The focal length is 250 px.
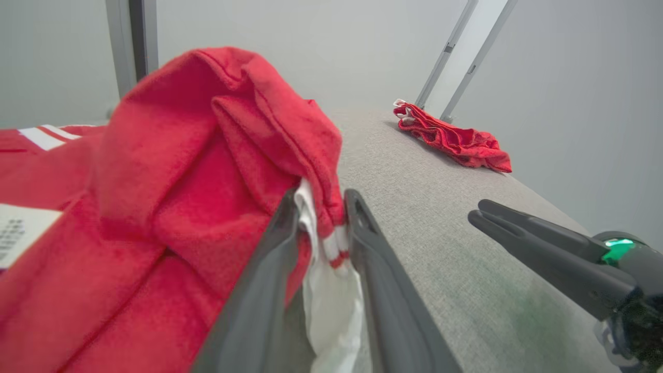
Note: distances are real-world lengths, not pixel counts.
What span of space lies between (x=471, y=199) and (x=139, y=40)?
1.986 feet

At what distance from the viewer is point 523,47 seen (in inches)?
30.37

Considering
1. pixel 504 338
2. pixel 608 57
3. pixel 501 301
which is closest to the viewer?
pixel 504 338

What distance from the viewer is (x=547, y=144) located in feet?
2.505

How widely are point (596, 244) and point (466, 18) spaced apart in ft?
3.301

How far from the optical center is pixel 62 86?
396mm

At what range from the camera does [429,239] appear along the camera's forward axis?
22.8 cm

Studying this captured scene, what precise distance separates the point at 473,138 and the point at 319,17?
0.482 metres

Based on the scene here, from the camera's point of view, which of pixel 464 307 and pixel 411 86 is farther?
pixel 411 86

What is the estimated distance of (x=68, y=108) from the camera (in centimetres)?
41.8

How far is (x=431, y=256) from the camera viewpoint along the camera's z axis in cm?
21.2

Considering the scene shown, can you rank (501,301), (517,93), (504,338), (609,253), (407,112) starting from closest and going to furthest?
(609,253)
(504,338)
(501,301)
(407,112)
(517,93)

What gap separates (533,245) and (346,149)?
0.207m

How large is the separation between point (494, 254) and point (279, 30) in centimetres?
60.2

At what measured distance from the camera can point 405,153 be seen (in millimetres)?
362

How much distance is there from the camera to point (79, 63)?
39.4 centimetres

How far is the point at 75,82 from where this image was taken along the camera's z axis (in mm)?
405

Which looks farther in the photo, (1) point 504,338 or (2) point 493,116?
(2) point 493,116

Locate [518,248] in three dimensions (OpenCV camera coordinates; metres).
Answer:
(0.112, 0.041, 0.148)

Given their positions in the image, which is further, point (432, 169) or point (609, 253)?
point (432, 169)

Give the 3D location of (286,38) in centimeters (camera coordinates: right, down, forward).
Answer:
(-10.6, -33.8, 59.9)

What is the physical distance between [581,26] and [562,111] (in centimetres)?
23.1

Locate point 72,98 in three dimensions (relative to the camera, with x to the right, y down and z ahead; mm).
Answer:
(-445, -141, 413)
